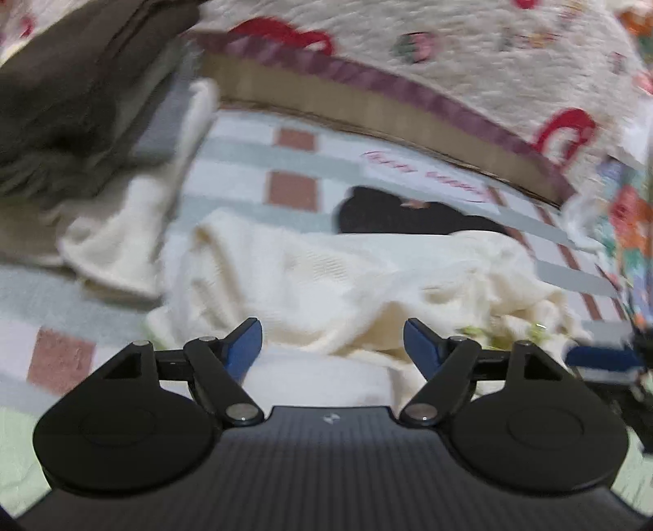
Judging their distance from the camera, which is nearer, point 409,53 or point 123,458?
point 123,458

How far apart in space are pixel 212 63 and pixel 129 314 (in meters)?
0.455

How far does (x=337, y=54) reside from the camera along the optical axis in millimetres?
441

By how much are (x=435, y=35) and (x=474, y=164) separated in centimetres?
28.2

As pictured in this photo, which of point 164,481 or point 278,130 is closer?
point 164,481

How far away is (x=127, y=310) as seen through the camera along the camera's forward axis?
22.9 cm

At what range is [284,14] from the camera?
1.279ft

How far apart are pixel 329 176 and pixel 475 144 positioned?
12.82 inches

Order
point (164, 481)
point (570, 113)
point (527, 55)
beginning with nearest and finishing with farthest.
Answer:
point (164, 481)
point (527, 55)
point (570, 113)

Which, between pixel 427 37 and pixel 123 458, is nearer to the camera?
pixel 123 458

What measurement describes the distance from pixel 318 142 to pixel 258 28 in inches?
9.40

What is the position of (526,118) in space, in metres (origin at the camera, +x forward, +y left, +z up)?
(0.480, -0.400, 0.274)

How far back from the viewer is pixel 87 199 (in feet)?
0.692

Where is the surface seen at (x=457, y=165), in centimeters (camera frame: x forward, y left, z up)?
(58.5, -26.9, 18.6)

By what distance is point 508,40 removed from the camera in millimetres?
378

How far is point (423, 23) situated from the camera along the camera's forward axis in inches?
15.30

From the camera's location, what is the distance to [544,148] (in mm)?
518

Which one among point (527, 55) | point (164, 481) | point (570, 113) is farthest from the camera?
point (570, 113)

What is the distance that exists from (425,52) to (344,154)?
0.240 m

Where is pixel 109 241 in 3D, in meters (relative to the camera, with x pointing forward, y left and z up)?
(0.206, 0.185, 0.010)

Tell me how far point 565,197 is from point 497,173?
0.697 ft

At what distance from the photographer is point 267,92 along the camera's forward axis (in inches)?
19.73

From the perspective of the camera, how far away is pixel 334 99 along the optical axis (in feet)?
1.657
